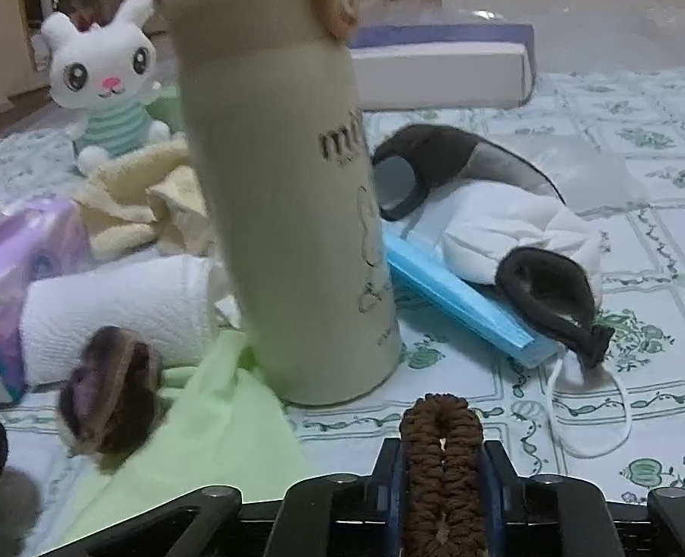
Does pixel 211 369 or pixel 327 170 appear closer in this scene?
pixel 327 170

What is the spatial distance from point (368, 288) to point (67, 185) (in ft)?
1.540

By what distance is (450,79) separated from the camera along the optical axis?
1.746 ft

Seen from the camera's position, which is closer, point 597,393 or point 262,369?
point 597,393

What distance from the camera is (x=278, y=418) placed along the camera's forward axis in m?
0.216

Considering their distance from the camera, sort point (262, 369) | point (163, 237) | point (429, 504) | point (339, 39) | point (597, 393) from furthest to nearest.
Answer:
point (163, 237)
point (262, 369)
point (597, 393)
point (339, 39)
point (429, 504)

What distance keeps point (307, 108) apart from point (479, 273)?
105mm

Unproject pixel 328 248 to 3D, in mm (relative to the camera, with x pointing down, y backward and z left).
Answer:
(-11, -202, 5)

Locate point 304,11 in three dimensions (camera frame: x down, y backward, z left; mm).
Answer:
(-83, -165, 14)

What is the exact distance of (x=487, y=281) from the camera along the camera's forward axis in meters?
0.236

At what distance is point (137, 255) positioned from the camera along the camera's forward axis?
0.384 metres

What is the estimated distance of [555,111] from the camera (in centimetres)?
49.5

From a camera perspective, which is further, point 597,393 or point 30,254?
point 30,254

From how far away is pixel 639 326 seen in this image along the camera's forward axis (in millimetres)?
235

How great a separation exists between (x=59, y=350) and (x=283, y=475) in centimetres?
14.5

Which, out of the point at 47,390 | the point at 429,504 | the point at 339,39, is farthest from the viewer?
the point at 47,390

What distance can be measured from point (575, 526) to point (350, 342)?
0.154 meters

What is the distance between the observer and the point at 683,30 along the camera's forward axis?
88.9 cm

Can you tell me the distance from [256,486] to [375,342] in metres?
0.074

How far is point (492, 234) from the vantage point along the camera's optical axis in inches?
9.66

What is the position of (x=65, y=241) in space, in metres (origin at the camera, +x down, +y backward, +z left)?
(-0.025, -0.331, 0.177)

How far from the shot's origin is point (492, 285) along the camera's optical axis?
0.239 metres

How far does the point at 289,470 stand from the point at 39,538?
0.363ft
